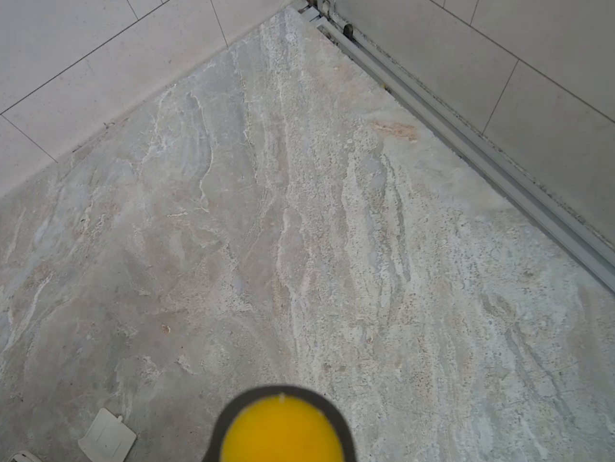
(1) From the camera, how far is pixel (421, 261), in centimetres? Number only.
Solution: 31.3
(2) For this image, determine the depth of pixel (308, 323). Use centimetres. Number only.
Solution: 30.0
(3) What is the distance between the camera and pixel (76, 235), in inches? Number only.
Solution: 15.0
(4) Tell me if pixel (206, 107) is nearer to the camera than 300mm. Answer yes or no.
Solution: No
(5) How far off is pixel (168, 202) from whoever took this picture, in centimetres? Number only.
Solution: 38.2
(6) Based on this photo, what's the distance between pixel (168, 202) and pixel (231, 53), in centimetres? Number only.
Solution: 23.2
